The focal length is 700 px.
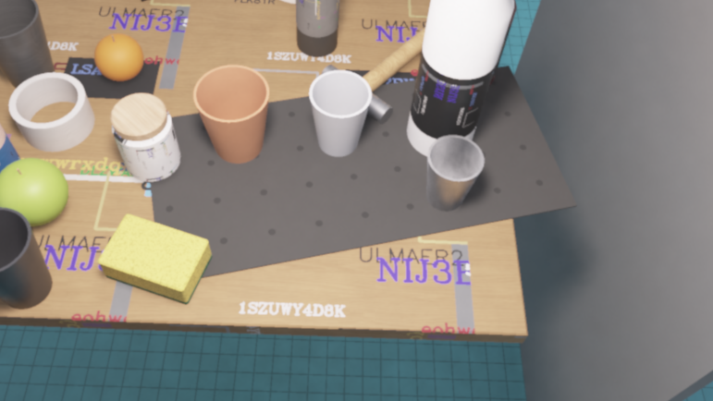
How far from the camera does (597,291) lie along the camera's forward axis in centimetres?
122.2

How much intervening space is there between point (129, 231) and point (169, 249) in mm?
53

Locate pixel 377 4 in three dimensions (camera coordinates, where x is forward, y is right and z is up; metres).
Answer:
(1.072, 0.033, 0.303)

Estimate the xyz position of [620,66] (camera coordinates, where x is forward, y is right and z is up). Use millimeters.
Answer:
(1162, 438, 224)

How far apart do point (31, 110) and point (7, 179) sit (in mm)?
167

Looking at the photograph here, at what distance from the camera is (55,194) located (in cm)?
79.7

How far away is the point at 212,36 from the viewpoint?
1016mm

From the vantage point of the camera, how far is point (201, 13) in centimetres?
104.0

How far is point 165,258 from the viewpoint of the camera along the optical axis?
0.77 meters

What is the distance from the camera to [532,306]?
5.258 ft

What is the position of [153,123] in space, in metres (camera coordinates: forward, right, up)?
(0.800, -0.234, 0.089)

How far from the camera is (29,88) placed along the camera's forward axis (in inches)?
35.10

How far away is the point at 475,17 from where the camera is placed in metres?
0.71

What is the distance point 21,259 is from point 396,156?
1.510 ft

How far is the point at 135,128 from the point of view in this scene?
31.27 inches
